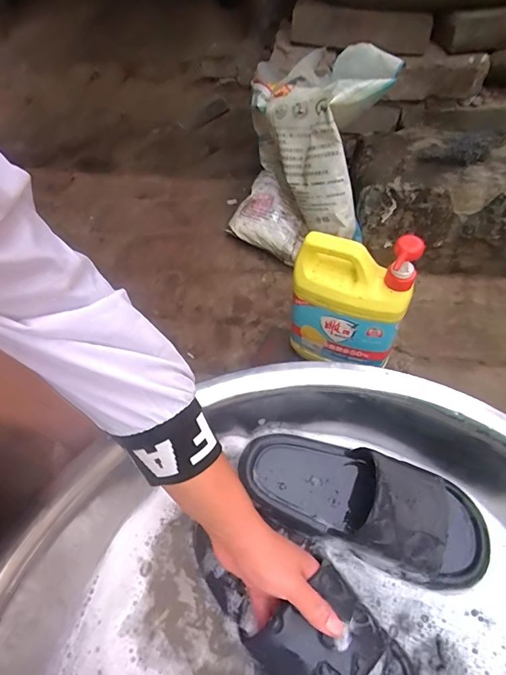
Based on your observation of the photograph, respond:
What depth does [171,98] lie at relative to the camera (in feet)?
3.910

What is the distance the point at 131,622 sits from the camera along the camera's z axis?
0.417 metres

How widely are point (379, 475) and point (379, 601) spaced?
0.129m

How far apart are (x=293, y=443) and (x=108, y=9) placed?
6.334 ft

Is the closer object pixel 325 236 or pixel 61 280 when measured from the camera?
pixel 61 280

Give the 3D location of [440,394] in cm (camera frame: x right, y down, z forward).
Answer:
(19.5, 5.9, 43.0)

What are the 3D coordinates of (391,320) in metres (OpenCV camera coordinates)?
(0.169, -0.020, 0.506)

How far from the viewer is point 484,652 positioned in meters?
0.383

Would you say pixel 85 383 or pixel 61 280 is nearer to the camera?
pixel 61 280

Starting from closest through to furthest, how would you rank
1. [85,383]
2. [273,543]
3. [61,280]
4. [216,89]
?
[61,280], [85,383], [273,543], [216,89]

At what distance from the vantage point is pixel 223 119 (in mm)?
1123

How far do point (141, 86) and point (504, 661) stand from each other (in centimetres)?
142.7

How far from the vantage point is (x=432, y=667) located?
385mm

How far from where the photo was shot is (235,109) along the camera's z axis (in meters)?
1.121

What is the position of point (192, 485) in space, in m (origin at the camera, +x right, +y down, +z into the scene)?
(-0.052, 0.128, 0.359)

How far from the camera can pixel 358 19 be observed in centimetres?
63.2

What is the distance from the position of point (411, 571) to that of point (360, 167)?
1.977 feet

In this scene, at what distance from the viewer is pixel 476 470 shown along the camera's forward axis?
1.542 ft

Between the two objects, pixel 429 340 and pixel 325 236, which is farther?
pixel 429 340

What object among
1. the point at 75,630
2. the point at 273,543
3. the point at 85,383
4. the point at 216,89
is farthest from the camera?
the point at 216,89

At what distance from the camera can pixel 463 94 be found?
701 mm

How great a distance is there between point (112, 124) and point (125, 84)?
0.484ft

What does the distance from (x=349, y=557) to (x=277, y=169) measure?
27.42 inches
